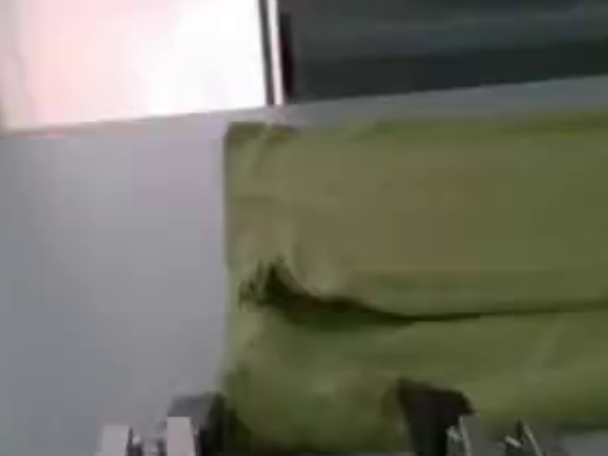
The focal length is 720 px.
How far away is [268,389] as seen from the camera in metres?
0.234

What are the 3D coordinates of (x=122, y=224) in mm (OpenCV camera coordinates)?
(-93, -2, 365)

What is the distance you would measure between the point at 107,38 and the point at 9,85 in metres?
0.262

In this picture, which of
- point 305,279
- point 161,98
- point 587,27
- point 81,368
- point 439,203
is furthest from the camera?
point 161,98

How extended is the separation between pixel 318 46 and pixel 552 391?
870 millimetres

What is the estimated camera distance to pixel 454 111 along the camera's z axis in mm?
499

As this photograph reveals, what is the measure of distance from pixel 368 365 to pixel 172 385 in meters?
0.067

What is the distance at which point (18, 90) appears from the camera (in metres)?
1.632

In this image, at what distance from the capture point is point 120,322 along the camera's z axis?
0.929 ft

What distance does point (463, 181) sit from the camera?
386mm

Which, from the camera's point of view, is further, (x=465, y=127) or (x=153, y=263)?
(x=465, y=127)

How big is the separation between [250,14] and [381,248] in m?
1.337

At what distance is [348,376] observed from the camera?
0.240 m

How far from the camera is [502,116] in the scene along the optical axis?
47.0cm

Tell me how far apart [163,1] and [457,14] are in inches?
28.73

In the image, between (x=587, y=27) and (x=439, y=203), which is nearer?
(x=439, y=203)

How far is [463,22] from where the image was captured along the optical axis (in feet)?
3.455

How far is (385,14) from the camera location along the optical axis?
1124 millimetres

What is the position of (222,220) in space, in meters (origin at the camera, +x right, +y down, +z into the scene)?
(-0.041, -0.004, 0.361)

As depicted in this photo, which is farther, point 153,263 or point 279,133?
point 279,133

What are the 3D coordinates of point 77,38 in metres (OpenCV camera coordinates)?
(-0.510, -0.426, 1.588)

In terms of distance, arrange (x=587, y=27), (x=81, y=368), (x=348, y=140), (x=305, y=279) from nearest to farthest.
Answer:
(x=81, y=368)
(x=305, y=279)
(x=348, y=140)
(x=587, y=27)

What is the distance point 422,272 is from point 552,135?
0.185 m
